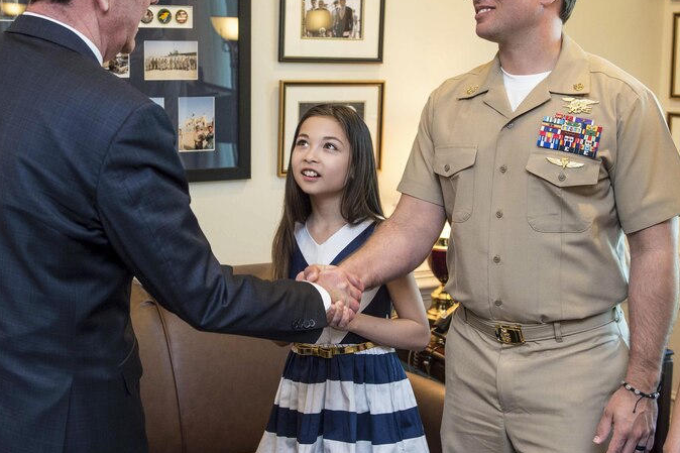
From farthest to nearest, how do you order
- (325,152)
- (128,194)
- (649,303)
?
(325,152) > (649,303) > (128,194)

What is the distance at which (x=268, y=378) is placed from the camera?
3.43m

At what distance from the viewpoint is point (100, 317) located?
1.74 meters

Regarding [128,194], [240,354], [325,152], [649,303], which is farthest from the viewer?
[240,354]

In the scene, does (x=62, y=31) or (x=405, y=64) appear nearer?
(x=62, y=31)

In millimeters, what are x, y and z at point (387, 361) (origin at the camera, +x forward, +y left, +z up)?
(2569, -128, -360)

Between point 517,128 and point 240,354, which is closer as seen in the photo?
point 517,128

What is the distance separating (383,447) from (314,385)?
237 mm

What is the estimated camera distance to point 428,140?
2.51 metres

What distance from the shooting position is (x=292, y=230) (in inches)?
106

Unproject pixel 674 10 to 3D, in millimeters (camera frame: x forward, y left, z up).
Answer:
(4465, -1583, 1022)

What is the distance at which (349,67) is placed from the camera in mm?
3807

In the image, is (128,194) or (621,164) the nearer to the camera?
(128,194)

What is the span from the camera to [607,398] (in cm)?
222

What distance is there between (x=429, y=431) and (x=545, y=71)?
4.57 ft

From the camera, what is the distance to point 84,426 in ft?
5.63

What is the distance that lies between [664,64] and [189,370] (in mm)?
2723

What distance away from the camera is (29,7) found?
70.3 inches

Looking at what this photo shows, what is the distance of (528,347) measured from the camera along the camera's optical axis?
224cm

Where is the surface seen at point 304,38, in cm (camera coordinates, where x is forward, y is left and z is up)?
(367, 14, 73)

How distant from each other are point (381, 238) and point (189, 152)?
125cm

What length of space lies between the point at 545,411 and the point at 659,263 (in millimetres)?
423

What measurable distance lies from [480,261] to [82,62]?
1.07 metres
